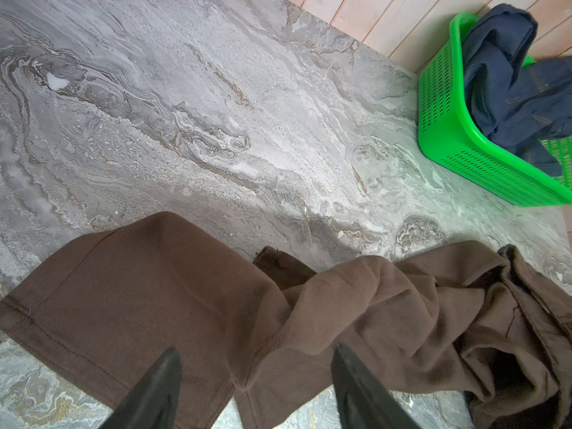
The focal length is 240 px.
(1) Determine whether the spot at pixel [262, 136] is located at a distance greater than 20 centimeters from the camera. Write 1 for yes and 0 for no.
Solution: 1
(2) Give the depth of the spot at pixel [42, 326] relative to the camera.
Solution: 18.4 centimeters
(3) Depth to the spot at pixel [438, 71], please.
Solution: 47.2 centimeters
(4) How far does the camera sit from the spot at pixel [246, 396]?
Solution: 24.3 centimeters
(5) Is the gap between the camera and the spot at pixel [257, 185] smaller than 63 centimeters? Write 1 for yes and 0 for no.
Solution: 1
